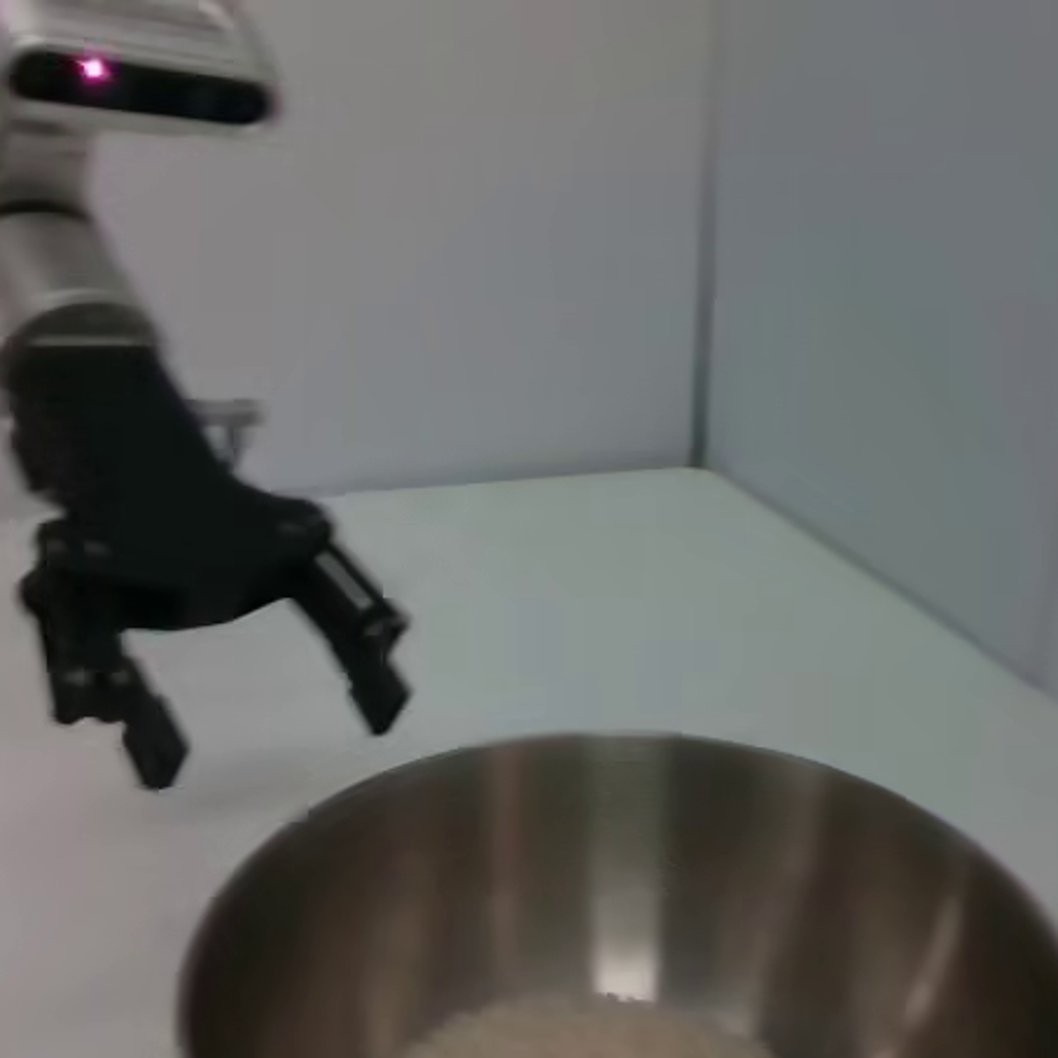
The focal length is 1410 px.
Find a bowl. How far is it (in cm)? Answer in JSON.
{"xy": [638, 898], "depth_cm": 47.2}
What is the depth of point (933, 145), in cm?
73.0
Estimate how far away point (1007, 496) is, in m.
0.722
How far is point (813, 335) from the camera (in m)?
0.876
